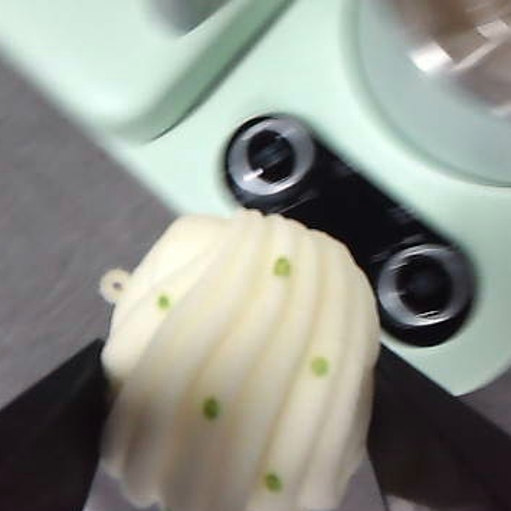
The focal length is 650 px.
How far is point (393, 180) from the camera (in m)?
0.296
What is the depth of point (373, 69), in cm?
26.7
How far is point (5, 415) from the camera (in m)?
0.092
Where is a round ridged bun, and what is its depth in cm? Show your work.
Position in the image: (241, 351)
Edge pixels: (108, 374), (372, 374)
Apparent size = 372 - 108 = 264 px
True size ≈ 4.4 cm
Distance = focal length * true size / apparent size = 650 * 4.4 / 264 = 10.8 cm
